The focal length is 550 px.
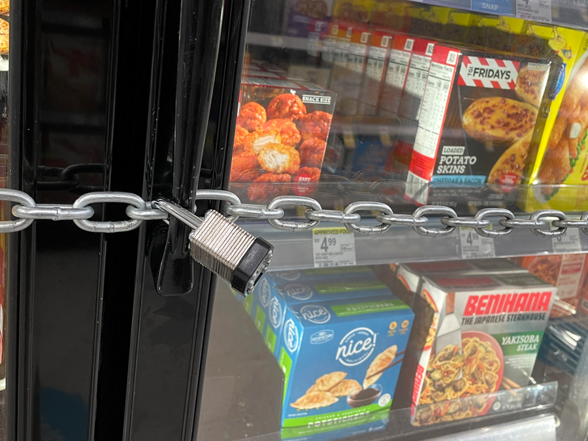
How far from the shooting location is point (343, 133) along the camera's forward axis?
3.72ft

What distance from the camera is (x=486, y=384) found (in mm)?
1461

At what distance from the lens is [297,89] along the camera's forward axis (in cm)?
99

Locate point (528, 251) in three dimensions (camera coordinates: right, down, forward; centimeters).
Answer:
(48, 6, 113)

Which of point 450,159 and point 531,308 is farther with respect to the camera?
point 531,308

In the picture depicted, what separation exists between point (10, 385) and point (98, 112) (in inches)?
15.0

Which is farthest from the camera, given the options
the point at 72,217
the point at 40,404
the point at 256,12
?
the point at 256,12

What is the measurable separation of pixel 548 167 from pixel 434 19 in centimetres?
45

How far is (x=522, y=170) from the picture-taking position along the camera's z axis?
126 cm

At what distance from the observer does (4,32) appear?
0.66 metres

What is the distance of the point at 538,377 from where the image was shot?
156cm

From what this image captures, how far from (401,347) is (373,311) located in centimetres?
15

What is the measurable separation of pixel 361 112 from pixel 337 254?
337 millimetres

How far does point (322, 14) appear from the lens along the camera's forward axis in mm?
1017

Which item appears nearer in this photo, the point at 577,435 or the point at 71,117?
the point at 71,117

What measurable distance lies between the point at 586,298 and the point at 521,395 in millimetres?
320

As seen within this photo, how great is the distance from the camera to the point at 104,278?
28.5 inches

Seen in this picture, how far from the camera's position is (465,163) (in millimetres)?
1177

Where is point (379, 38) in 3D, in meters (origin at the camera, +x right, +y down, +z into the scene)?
(0.17, -0.37, 1.13)

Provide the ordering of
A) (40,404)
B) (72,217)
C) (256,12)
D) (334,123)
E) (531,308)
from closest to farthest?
(72,217) < (40,404) < (256,12) < (334,123) < (531,308)

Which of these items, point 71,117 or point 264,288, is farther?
point 264,288

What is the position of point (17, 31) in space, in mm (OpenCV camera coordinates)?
(-287, -197, 574)

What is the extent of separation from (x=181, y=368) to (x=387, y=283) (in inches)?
28.1
